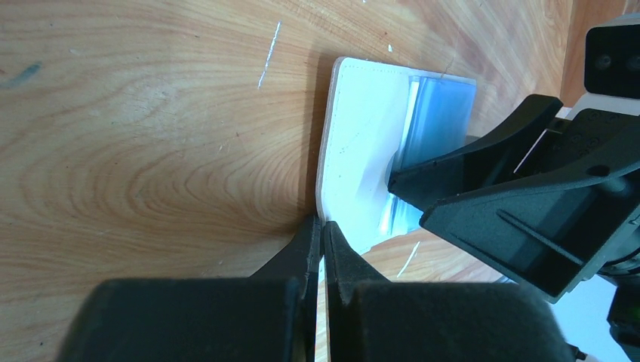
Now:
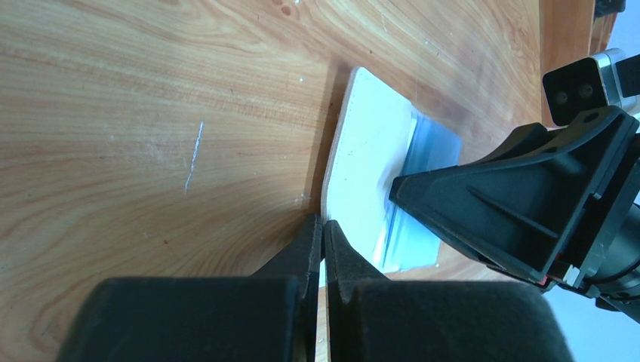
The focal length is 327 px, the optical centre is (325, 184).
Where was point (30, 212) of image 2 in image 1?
[138, 75]
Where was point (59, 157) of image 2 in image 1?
[164, 27]
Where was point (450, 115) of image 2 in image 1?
[478, 70]
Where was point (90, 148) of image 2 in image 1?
[188, 25]
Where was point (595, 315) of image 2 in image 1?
[585, 294]
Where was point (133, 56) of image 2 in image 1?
out of view
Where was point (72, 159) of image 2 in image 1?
[174, 31]
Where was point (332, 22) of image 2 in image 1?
out of view
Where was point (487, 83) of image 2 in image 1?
[514, 45]
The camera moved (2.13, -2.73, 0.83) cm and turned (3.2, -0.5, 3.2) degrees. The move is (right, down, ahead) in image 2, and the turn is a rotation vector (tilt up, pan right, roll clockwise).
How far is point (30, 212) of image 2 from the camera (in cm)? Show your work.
Same point in image 1: (138, 75)
Lens distortion: small
Corrected for the turn = (138, 75) rotated by (-3.2, 0.5, -3.2) degrees = (140, 106)
Shift in x = 140 − 30 = 110 px
Pixels from centre = 140 − 325 = -185 px
Depth = (focal length × move right − pixels from centre × move ahead) / shift = (327 × 2.13 − (-185) × 0.83) / 110 = (696.51 − (-153.55)) / 110 = 850.06 / 110 = 7.7 cm
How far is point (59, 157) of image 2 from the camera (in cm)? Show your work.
Same point in image 1: (164, 27)
Lens distortion: small
Corrected for the turn = (164, 27) rotated by (-3.2, 0.5, -3.2) degrees = (164, 58)
Shift in x = 164 − 59 = 105 px
Pixels from centre = 164 − 325 = -161 px
Depth = (focal length × move right − pixels from centre × move ahead) / shift = (327 × 2.13 − (-161) × 0.83) / 105 = (696.51 − (-133.63)) / 105 = 830.14 / 105 = 7.9 cm
